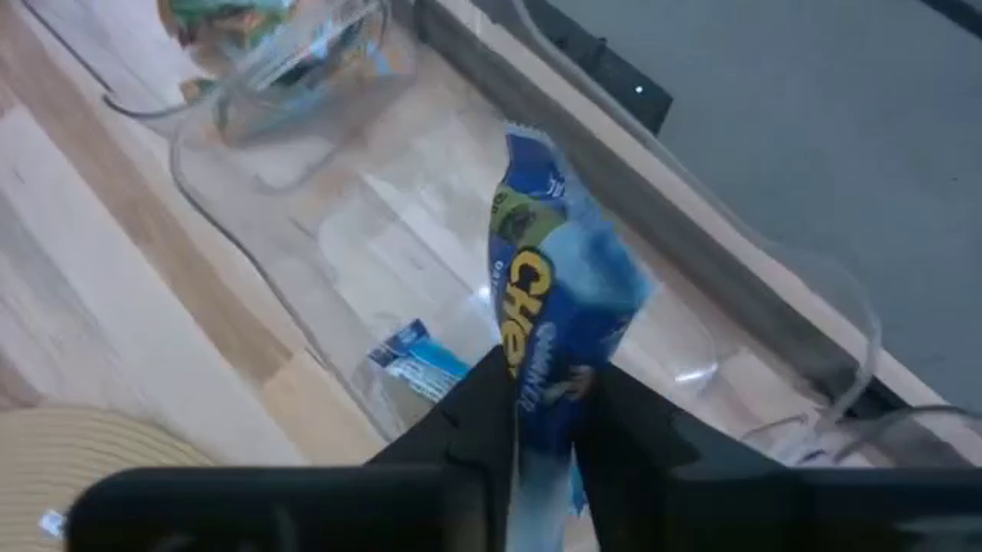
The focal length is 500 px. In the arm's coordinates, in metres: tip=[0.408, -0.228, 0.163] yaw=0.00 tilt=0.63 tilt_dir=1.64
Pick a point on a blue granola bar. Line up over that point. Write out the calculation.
Blue granola bar: at (542, 308)
Going straight down, the gripper lands at: (541, 363)
Offset right in the image ≈ -0.001 m
Offset up in the image ≈ 0.005 m
Image right, in the arm's axes = (cos(yaw), sin(yaw)) = (cos(0.00), sin(0.00)) = (1.000, 0.000)
Image up, in the arm's axes = (-sin(yaw), cos(yaw)) = (0.000, 1.000)
Move = offset right × image right + offset up × image up = -0.001 × (1.000, 0.000) + 0.005 × (0.000, 1.000) = (-0.001, 0.005) m
Goal = tip + move = (0.408, -0.228) + (-0.001, 0.005) = (0.407, -0.223) m
Length of the move = √((-0.001)² + 0.005²) = 0.005 m
Lined up before the move (within 0.02 m)? 0.005 < 0.02, so yes
